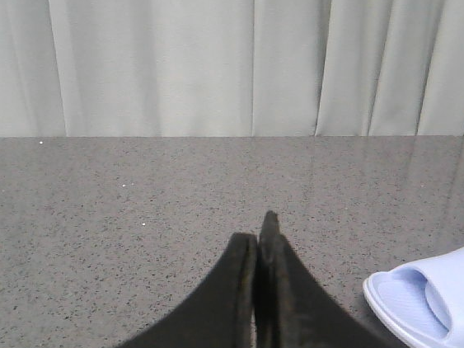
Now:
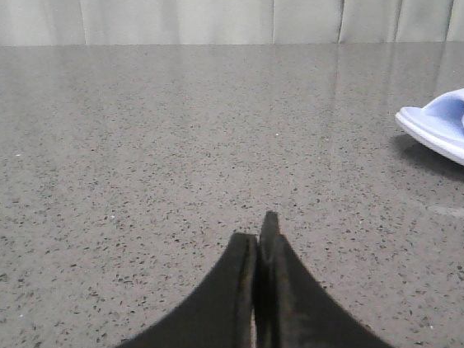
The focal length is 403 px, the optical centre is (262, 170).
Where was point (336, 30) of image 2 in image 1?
[313, 124]
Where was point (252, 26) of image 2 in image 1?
[232, 120]
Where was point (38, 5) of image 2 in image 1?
[18, 99]
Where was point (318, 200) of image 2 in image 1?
out of view
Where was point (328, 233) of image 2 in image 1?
out of view
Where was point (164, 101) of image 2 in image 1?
[141, 232]
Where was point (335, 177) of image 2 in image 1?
out of view
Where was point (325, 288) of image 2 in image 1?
out of view
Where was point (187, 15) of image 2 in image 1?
[168, 109]
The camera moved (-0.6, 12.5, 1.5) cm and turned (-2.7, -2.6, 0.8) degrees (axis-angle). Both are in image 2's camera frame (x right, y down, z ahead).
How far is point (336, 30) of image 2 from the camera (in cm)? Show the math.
Match in image 1: (313, 124)
Lens distortion: small
With the camera's turn undone = (313, 124) rotated by (2.7, 2.6, -0.8) degrees = (331, 103)
Parallax in y = 103 - 30 = 73 px
Pixels from centre = 103 - 170 = -67 px
Depth = (focal length * move down - pixels from centre * move ahead) / parallax = (403 * 12.5 - (-67) * 1.5) / 73 = (5037.5 - (-100.5)) / 73 = 5138 / 73 = 70.4 cm
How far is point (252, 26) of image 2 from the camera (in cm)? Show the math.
Match in image 1: (232, 120)
Lens distortion: small
With the camera's turn undone = (232, 120) rotated by (2.7, 2.6, -0.8) degrees = (249, 101)
Parallax in y = 101 - 26 = 75 px
Pixels from centre = 101 - 170 = -69 px
Depth = (focal length * move down - pixels from centre * move ahead) / parallax = (403 * 12.5 - (-69) * 1.5) / 75 = (5037.5 - (-103.5)) / 75 = 5141 / 75 = 68.5 cm
